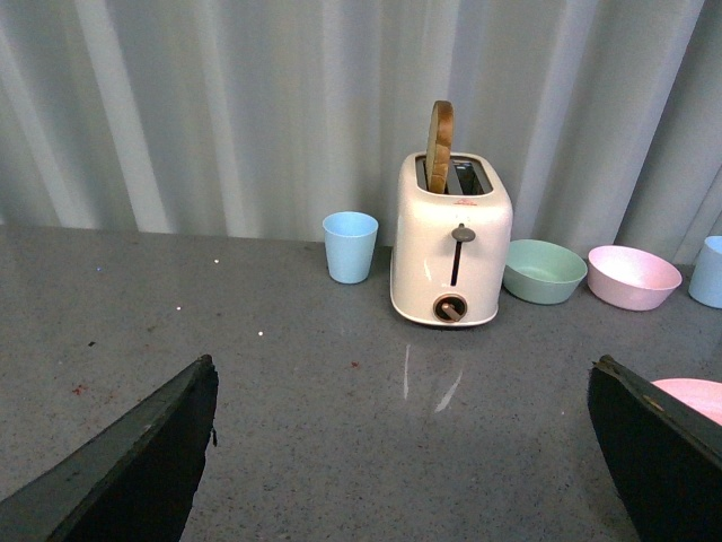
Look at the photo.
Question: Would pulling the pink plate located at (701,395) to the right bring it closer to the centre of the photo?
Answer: no

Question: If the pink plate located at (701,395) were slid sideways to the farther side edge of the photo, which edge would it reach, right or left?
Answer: left

